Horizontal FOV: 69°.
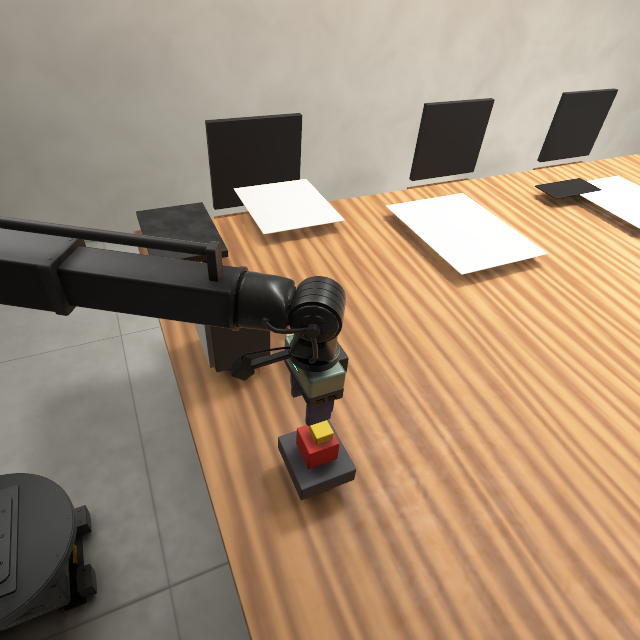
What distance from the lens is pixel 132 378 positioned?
80.02 inches

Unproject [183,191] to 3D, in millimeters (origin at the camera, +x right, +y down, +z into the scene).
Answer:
(-835, -786, 2846)

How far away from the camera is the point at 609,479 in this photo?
3.151ft

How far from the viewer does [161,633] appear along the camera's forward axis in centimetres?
133.3

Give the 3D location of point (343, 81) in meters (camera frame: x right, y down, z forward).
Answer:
(0.143, -1.450, 2.829)

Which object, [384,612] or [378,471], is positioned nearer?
[384,612]

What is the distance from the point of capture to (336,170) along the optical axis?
3202 mm

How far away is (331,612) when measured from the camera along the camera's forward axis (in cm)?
74.5

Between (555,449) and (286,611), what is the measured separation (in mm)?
650

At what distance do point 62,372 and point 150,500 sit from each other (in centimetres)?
78.1

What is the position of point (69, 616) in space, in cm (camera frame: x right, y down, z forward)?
(-72.7, 86.0, 135.0)

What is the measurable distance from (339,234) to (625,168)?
161.8 centimetres

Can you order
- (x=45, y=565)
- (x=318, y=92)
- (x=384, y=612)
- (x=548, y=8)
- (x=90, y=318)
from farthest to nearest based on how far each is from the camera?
(x=548, y=8)
(x=318, y=92)
(x=90, y=318)
(x=45, y=565)
(x=384, y=612)

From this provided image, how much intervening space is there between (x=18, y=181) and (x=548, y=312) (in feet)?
8.514

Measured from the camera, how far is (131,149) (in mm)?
2573

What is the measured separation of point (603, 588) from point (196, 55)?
2.696 metres

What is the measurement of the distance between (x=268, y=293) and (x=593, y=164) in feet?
7.662

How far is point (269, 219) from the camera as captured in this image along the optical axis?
1.586m

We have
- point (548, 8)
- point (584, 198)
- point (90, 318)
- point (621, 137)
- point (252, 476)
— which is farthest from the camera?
point (621, 137)

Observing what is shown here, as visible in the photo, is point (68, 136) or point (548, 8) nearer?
point (68, 136)

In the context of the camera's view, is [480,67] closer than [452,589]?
No

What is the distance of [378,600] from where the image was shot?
2.501 ft

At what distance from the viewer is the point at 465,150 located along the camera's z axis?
2.587 m
